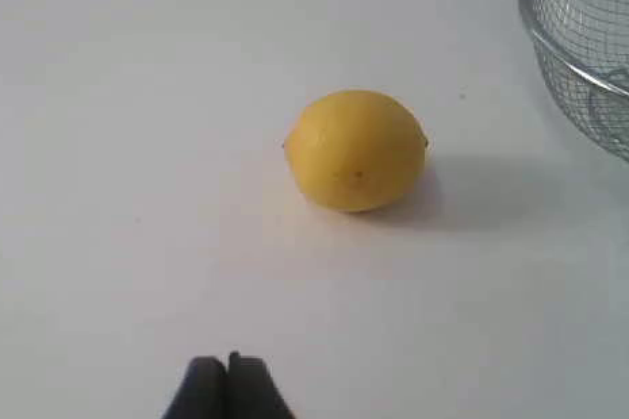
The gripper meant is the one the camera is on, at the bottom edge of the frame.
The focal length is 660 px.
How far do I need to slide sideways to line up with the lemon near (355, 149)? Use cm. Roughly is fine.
6 cm right
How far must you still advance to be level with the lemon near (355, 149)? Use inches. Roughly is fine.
about 7 in
